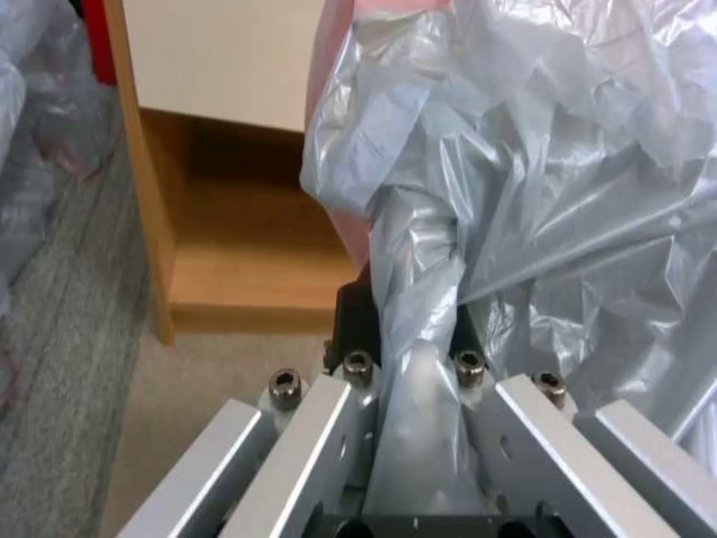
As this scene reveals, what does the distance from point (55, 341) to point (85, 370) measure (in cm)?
5.3

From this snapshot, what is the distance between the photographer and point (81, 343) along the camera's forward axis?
0.468 m

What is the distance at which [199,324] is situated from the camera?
0.497 metres

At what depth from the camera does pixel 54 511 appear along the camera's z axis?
14.80 inches

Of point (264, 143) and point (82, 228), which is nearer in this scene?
point (82, 228)

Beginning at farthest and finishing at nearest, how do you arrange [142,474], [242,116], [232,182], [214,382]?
[232,182], [214,382], [142,474], [242,116]

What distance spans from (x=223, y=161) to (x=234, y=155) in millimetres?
23

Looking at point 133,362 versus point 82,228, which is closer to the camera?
point 133,362

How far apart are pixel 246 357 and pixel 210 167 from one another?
0.253 meters

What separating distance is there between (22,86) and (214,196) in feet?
0.803

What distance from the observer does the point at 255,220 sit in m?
0.573

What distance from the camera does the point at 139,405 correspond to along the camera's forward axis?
448 mm

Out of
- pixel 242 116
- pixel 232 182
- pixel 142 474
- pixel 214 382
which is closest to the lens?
pixel 242 116

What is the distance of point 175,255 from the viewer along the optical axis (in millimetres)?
491

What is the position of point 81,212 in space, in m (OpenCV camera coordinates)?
(-0.439, -0.066, 0.571)

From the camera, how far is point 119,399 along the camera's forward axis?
445mm

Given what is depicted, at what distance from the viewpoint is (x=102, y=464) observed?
407 millimetres

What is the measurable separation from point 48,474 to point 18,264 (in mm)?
233

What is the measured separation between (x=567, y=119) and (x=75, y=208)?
0.689 meters

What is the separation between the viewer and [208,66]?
29.8cm

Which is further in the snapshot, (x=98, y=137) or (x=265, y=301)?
(x=98, y=137)

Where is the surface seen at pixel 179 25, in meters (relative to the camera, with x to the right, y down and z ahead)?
(-0.138, -0.139, 0.277)

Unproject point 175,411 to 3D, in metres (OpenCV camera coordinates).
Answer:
(-0.231, 0.134, 0.456)
